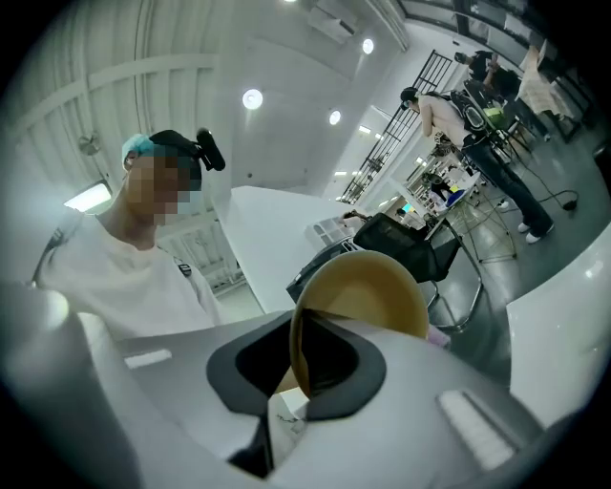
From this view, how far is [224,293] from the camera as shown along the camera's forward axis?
3891 mm

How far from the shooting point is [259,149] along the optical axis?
4498 mm

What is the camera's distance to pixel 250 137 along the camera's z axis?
3960 mm

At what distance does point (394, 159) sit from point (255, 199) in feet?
15.991

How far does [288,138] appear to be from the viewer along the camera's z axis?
186.88 inches

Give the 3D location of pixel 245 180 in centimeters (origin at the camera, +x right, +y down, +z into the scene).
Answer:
(-218.1, -231.0, 515.7)

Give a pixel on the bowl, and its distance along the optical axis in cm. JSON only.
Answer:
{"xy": [368, 291], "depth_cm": 14.0}

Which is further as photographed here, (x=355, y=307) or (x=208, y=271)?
(x=208, y=271)

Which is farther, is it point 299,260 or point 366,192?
point 366,192

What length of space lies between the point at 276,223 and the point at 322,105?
16.227 ft

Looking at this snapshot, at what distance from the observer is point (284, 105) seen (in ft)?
11.958

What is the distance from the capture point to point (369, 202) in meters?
5.718

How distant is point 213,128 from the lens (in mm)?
995

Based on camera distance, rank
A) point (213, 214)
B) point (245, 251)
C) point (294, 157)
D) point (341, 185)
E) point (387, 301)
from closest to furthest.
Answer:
point (387, 301), point (245, 251), point (213, 214), point (294, 157), point (341, 185)

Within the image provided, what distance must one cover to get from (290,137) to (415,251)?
568.0 centimetres

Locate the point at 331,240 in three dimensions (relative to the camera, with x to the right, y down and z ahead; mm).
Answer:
(585, 7, 2843)

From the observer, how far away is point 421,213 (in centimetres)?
384.5

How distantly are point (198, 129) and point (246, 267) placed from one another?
149.7cm
